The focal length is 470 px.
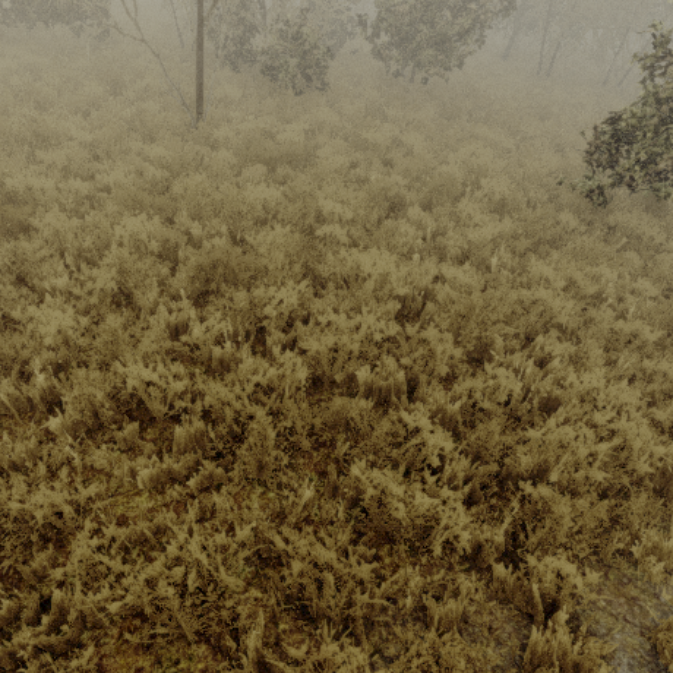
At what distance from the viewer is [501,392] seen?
458 cm

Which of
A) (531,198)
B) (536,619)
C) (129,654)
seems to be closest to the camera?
(129,654)

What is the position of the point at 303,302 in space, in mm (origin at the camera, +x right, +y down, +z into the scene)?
(-393, -393, 5383)

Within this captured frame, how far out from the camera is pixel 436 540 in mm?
3371

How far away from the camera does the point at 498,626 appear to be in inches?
124

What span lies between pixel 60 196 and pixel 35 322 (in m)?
2.80

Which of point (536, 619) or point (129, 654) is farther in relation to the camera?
point (536, 619)

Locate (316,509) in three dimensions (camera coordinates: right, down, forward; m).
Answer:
(-0.17, 1.38, 3.68)

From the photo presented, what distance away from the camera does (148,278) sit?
5108mm

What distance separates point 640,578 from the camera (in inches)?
140

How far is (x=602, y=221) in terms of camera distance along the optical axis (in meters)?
8.89

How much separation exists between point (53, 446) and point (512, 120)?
13806mm

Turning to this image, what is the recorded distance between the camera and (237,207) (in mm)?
6537

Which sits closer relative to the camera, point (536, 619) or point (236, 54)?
point (536, 619)

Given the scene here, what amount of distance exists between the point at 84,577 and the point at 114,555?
23 centimetres

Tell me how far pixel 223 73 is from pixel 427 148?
23.0 ft

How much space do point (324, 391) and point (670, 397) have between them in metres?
3.99

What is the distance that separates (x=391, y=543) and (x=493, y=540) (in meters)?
0.75

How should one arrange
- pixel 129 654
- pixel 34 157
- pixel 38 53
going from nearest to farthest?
1. pixel 129 654
2. pixel 34 157
3. pixel 38 53

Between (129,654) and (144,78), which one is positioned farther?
(144,78)

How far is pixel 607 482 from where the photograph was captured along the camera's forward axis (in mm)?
4233

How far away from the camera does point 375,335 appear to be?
191 inches

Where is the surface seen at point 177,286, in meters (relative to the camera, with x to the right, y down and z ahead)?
(-1.80, -0.57, 5.18)
